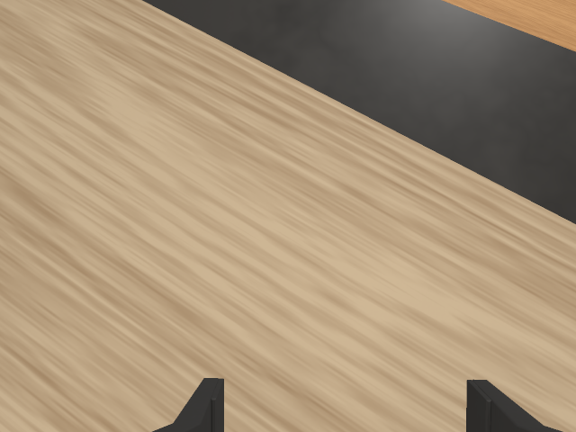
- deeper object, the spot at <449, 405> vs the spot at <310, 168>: the spot at <310, 168>
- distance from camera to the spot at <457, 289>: 164 millimeters
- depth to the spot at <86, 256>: 174 millimeters
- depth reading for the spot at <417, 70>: 195 millimeters
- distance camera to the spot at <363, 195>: 177 millimeters
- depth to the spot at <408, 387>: 155 millimeters
